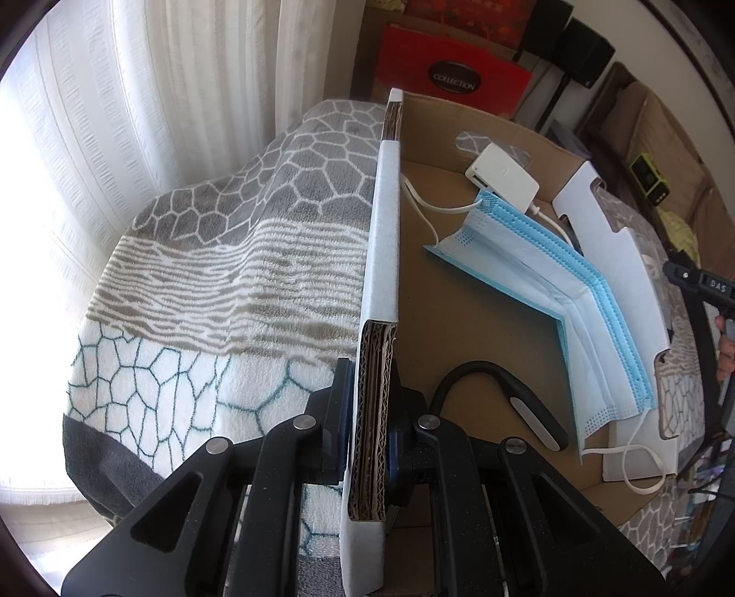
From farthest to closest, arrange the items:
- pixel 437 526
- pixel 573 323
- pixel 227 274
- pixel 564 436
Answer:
pixel 227 274 → pixel 573 323 → pixel 564 436 → pixel 437 526

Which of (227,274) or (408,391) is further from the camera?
(227,274)

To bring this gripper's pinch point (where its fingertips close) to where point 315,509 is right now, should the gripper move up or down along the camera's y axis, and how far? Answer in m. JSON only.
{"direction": "down", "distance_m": 0.060}

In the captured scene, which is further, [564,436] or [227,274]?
[227,274]

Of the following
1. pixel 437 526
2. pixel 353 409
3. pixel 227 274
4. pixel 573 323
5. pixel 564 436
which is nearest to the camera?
pixel 437 526

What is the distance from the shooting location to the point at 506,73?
399 millimetres

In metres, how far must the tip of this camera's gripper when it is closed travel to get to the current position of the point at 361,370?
0.050

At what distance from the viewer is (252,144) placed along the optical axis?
30.6 cm

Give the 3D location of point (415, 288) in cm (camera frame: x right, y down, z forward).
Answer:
(2.7, -0.4, 15.3)

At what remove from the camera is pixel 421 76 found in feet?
1.450

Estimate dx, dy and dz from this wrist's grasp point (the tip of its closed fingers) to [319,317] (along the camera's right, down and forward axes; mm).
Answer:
(-23, -24, 12)

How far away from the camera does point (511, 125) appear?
16.6 centimetres

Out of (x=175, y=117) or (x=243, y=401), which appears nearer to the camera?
(x=243, y=401)

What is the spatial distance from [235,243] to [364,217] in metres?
0.106

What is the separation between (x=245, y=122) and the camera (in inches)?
10.62

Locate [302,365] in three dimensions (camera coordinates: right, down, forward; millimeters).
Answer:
(-30, 33, 130)

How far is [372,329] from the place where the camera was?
82 millimetres

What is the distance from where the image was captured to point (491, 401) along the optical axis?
0.130m

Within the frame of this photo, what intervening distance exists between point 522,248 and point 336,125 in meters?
0.191

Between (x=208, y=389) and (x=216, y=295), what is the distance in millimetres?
70

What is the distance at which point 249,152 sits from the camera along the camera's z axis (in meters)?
0.310

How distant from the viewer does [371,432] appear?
0.074 metres

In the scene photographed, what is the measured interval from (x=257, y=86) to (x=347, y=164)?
173 millimetres

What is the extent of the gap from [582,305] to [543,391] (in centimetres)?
5.6

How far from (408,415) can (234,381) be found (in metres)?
0.085

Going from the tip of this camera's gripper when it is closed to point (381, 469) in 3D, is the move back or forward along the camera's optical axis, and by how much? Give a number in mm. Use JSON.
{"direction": "back", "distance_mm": 63}

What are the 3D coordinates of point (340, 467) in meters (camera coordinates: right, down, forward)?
(-0.007, 0.046, 0.067)
